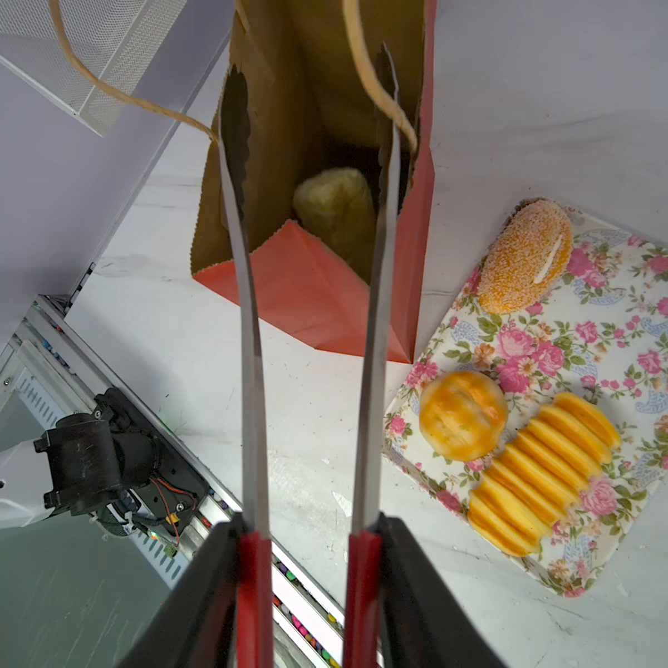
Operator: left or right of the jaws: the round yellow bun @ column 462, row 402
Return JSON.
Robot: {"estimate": "right"}
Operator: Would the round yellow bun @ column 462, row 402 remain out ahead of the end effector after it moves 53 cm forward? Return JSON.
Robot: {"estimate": false}
